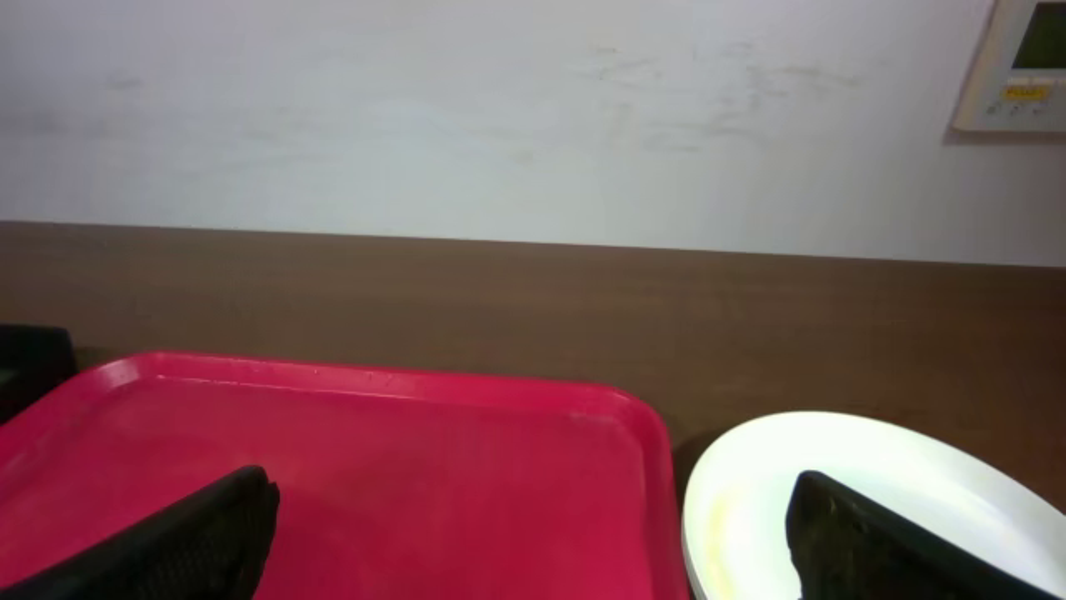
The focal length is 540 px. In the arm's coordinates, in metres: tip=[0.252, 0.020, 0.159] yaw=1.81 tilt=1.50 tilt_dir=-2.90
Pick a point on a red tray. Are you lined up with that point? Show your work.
Red tray: at (478, 485)
Where the gripper would land if it went straight down: below the image
Offset right in the image: about -0.031 m
Offset up in the image: about 0.156 m
Image right, in the arm's axes = (cos(yaw), sin(yaw)) = (cos(1.81), sin(1.81)) = (-0.237, 0.972)
Image up, in the arm's axes = (-sin(yaw), cos(yaw)) = (-0.972, -0.237)
Move = offset right * image right + offset up * image up = -0.031 * (-0.237, 0.972) + 0.156 * (-0.972, -0.237) = (-0.144, -0.067) m
Target = tip + move = (0.252, 0.020) + (-0.144, -0.067) = (0.108, -0.047) m
Length of the move = sqrt((-0.144)^2 + (-0.067)^2) = 0.159 m
Lined up (within 0.02 m)? 0.159 >= 0.02, so no
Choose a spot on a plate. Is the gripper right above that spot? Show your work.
Plate: at (901, 467)
Where the gripper would land if it went straight down: below the image
Offset right in the image: about 0.207 m
Offset up in the image: about 0.152 m
Image right, in the arm's axes = (cos(yaw), sin(yaw)) = (cos(1.81), sin(1.81)) = (-0.237, 0.972)
Image up, in the arm's axes = (-sin(yaw), cos(yaw)) = (-0.972, -0.237)
Move = offset right * image right + offset up * image up = 0.207 * (-0.237, 0.972) + 0.152 * (-0.972, -0.237) = (-0.197, 0.165) m
Target = tip + move = (0.252, 0.020) + (-0.197, 0.165) = (0.055, 0.185) m
Length of the move = sqrt((-0.197)^2 + 0.165^2) = 0.257 m
Lined up (within 0.02 m)? 0.257 >= 0.02, so no
